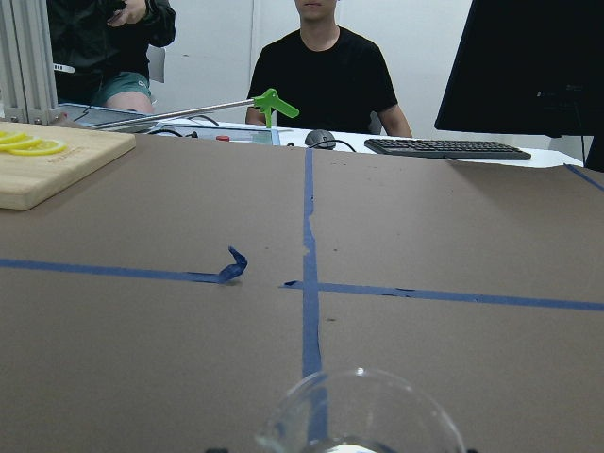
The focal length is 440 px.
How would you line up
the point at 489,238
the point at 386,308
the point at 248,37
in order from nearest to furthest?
the point at 386,308, the point at 489,238, the point at 248,37

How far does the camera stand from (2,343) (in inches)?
8.63

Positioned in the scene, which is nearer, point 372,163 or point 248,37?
point 372,163

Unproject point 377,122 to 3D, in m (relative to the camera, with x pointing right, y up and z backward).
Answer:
(0.294, 0.405, -1.716)

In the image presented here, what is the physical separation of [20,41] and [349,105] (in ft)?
3.80

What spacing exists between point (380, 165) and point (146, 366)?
461mm

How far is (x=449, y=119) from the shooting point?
0.72m

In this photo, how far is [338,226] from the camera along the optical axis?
0.40 meters

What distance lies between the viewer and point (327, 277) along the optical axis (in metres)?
0.31

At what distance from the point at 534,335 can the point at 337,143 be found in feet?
3.15

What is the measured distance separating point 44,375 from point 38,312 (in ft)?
0.18

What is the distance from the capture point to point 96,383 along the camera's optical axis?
0.20 meters

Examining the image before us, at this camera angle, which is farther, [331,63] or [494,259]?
[331,63]

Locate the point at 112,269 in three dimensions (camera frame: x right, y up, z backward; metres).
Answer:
(-0.129, -0.030, -0.295)

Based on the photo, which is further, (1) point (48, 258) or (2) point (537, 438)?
(1) point (48, 258)

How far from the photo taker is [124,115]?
111.9 cm

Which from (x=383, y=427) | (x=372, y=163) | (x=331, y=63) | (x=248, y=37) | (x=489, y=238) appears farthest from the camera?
(x=248, y=37)

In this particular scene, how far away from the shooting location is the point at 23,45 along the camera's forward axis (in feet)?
1.90

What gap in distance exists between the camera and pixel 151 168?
50.5 cm

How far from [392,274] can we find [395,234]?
77 millimetres

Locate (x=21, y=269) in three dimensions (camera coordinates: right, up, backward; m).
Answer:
(-0.184, -0.029, -0.284)

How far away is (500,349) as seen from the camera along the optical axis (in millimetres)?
251

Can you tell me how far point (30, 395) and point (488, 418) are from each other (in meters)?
0.21
